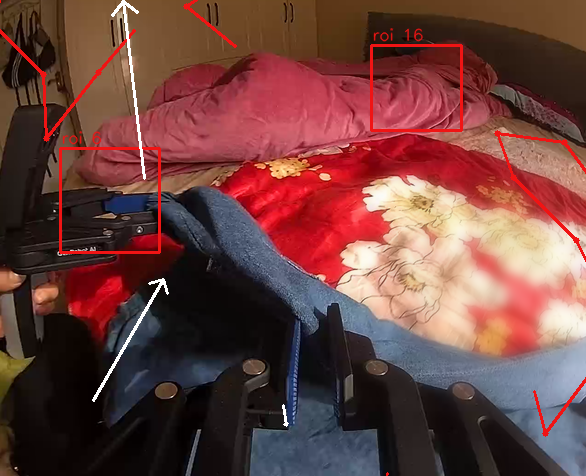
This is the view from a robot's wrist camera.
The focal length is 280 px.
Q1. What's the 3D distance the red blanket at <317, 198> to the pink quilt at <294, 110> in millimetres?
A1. 218 millimetres.

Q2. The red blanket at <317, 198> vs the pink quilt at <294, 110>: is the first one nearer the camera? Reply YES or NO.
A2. YES.

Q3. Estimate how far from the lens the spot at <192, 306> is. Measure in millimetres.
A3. 231 millimetres.

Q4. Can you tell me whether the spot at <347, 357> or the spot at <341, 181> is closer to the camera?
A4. The spot at <347, 357>.

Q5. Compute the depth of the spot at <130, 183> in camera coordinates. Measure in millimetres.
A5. 539 millimetres.

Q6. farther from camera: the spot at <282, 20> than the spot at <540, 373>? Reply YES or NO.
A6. YES.

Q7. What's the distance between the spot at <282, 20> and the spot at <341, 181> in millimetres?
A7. 2561 millimetres.

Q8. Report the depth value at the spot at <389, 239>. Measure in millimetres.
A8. 297 millimetres.

